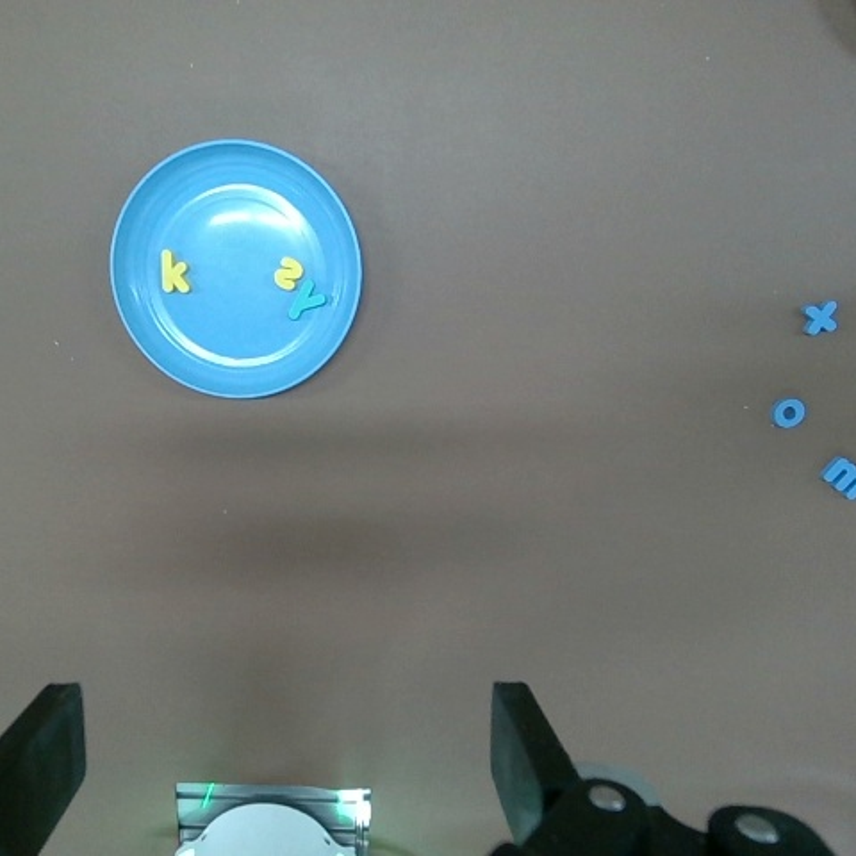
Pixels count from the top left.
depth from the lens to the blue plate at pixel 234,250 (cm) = 55
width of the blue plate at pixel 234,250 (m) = 0.20
